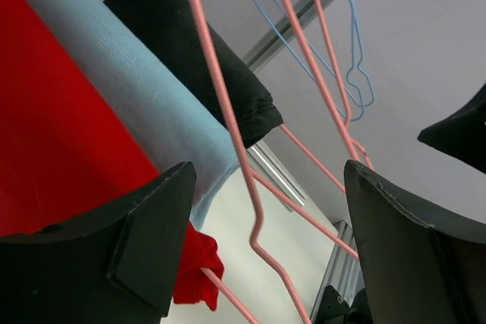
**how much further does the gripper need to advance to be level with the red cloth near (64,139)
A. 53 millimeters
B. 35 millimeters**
B

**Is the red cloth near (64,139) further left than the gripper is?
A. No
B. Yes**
B

